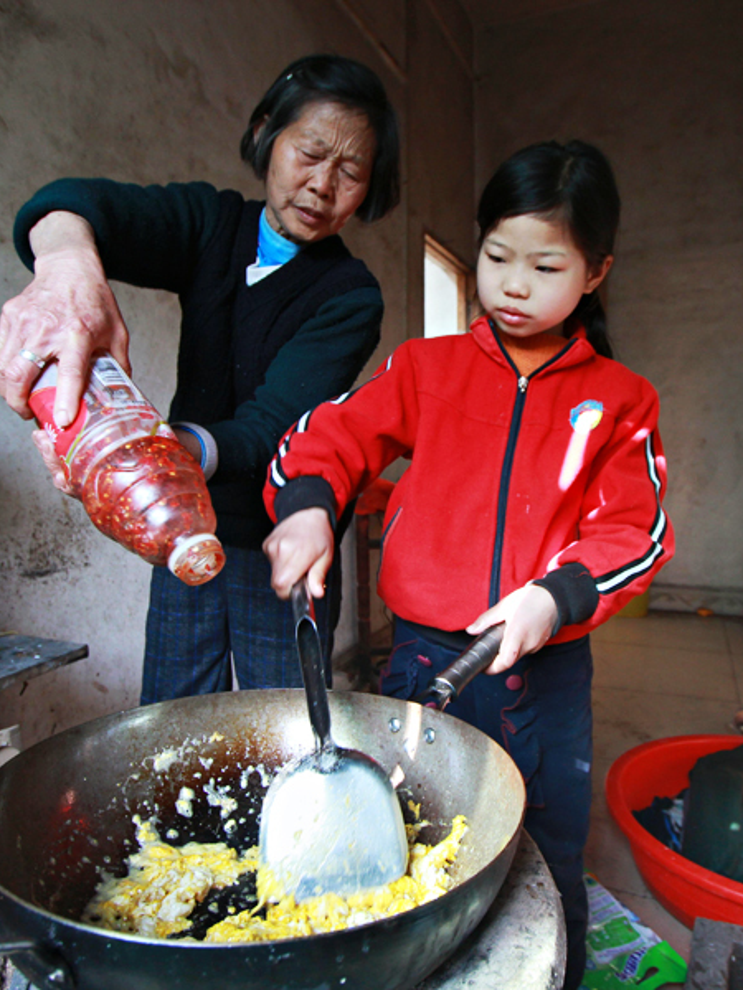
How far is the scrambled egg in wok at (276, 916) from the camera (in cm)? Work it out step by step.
Edge pixels: (98, 887), (452, 882)
Actual span ≈ 34.1 cm
Apparent span = √((452 - 98)² + (887 - 882)²) = 354 px
Focal length ≈ 640 px
Distance = focal length × actual span / apparent span = 640 × 34.1 / 354 = 61.6 cm
